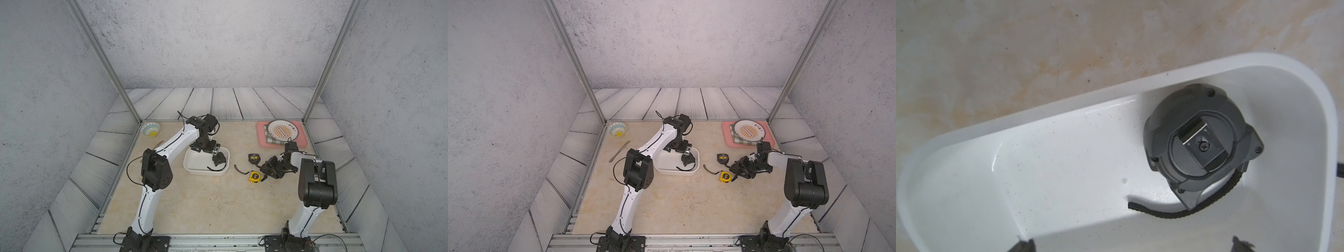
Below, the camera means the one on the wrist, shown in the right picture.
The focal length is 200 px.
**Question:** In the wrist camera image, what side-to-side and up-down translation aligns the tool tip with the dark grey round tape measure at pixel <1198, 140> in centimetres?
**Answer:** 4.6 right, 2.6 up

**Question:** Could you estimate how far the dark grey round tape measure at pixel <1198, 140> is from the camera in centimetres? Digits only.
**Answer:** 12.8

